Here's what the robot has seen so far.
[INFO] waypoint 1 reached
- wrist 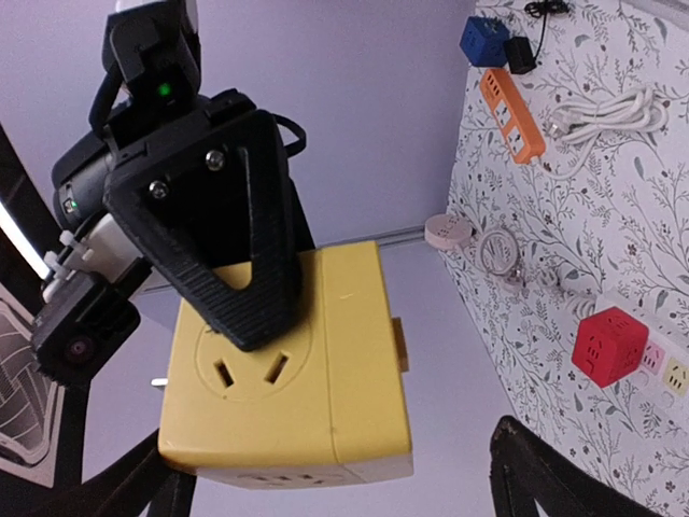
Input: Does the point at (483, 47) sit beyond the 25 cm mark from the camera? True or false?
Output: true
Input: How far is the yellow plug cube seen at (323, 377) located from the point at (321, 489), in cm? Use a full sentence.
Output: The real-world distance between the yellow plug cube seen at (323, 377) and the point at (321, 489) is approximately 64.8 cm.
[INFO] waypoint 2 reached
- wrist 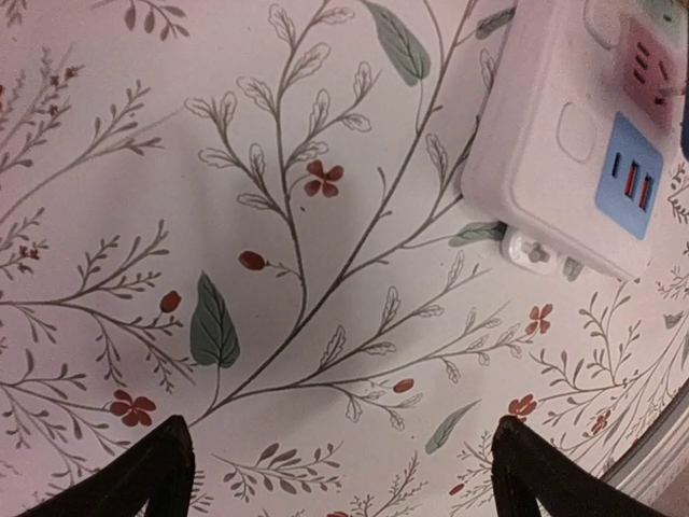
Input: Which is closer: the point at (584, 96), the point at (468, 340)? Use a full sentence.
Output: Between the point at (468, 340) and the point at (584, 96), the nearer to the camera turns out to be the point at (584, 96).
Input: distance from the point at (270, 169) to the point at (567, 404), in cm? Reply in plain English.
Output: Straight-line distance, the point at (270, 169) to the point at (567, 404): 17.5 cm.
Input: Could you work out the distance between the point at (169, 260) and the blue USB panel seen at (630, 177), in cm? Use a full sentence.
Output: Measured in 3D, the distance from the point at (169, 260) to the blue USB panel seen at (630, 177) is 15.3 cm.
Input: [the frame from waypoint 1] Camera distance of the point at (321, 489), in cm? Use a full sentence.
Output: The point at (321, 489) lies at roughly 58.1 cm from the camera.
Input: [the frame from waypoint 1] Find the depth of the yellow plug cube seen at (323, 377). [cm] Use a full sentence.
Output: By my estimate, the yellow plug cube seen at (323, 377) is 7.9 cm from the camera.
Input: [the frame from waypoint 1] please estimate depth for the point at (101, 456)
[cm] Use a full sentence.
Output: Along the camera's viewing axis, the point at (101, 456) is 59.0 cm out.
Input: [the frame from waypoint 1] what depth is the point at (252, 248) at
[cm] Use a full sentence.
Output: The range from the camera to the point at (252, 248) is 9.6 cm.
